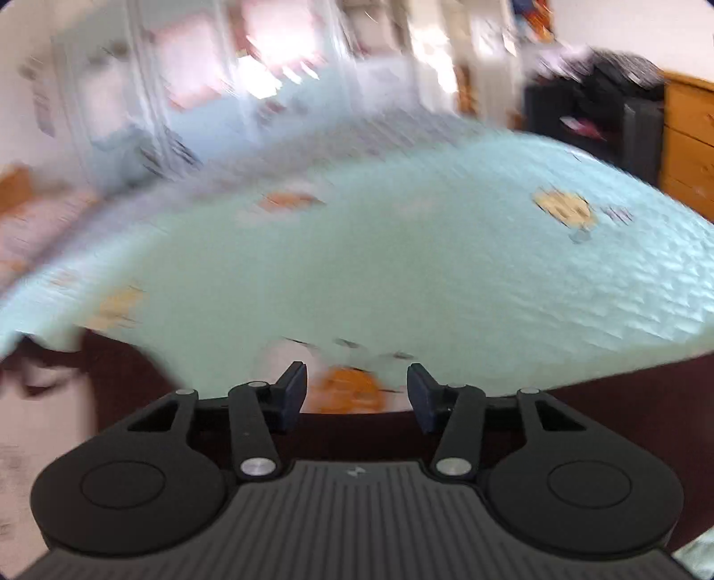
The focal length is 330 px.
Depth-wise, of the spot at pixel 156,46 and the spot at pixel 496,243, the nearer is the spot at pixel 496,243.
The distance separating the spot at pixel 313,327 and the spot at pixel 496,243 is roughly 18.6cm.
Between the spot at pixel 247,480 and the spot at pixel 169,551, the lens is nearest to the spot at pixel 169,551.
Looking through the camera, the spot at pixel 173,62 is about 150.1cm away.
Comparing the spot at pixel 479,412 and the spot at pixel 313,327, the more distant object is the spot at pixel 313,327.
